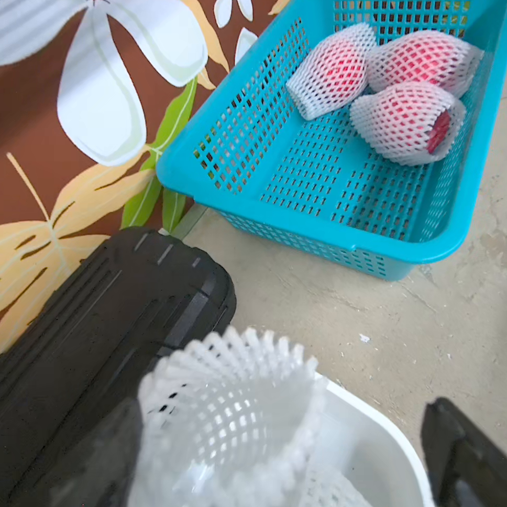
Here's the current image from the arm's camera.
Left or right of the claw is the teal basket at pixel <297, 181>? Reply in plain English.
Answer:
My answer: right.
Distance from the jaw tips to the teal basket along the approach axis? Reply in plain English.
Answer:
Something like 329mm.
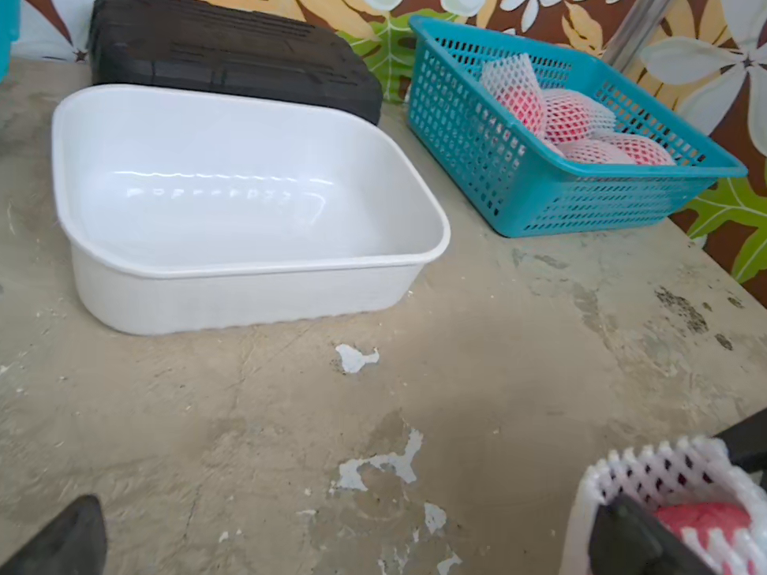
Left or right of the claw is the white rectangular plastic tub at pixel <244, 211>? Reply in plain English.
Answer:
My answer: left.
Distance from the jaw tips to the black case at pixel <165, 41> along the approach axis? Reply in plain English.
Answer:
Something like 366mm.
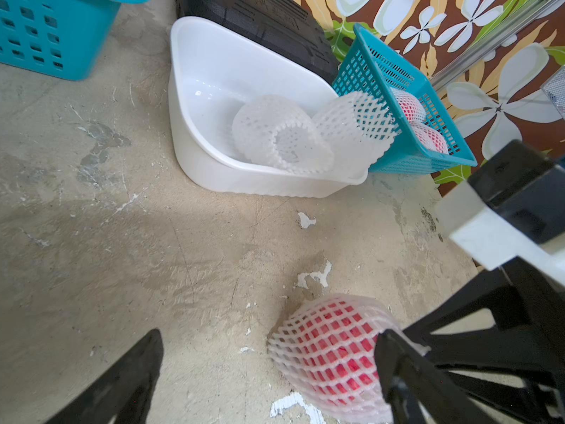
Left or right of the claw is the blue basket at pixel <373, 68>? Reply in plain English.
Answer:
My answer: right.
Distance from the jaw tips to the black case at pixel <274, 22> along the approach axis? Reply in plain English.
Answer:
Something like 327mm.
